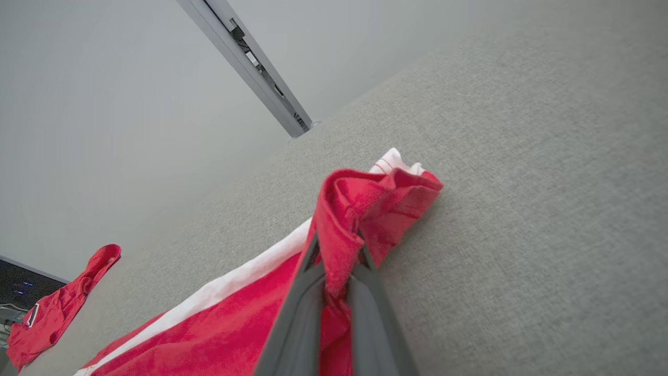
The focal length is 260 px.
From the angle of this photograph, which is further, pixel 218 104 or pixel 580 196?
pixel 218 104

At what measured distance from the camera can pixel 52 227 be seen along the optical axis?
70.0 cm

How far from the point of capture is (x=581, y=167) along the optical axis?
0.428 ft

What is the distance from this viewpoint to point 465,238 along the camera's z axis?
13.9 centimetres

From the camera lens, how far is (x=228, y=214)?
0.974 feet

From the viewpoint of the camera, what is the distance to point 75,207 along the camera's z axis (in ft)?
2.200

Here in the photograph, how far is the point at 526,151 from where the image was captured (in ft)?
0.500

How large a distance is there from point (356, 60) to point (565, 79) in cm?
44.8

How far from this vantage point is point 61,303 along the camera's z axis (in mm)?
418

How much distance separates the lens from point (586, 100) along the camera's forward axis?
15.4cm

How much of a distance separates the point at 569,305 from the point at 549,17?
272 mm

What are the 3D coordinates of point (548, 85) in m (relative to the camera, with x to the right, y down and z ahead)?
(0.151, -0.072, 0.177)

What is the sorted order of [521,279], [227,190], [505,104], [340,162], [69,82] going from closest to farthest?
[521,279]
[505,104]
[340,162]
[227,190]
[69,82]

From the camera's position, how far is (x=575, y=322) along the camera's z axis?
97 mm

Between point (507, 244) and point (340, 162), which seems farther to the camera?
point (340, 162)

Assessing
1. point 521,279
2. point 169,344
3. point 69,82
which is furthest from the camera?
point 69,82

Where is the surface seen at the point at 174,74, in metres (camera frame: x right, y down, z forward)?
(-0.324, -0.229, 0.514)

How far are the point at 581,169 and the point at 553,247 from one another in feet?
0.157

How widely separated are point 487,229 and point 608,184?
0.194 ft

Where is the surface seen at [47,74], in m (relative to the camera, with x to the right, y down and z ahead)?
(-0.562, -0.222, 0.472)

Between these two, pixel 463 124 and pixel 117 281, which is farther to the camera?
pixel 117 281

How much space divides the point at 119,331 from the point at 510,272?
0.357 m

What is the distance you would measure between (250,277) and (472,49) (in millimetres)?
296
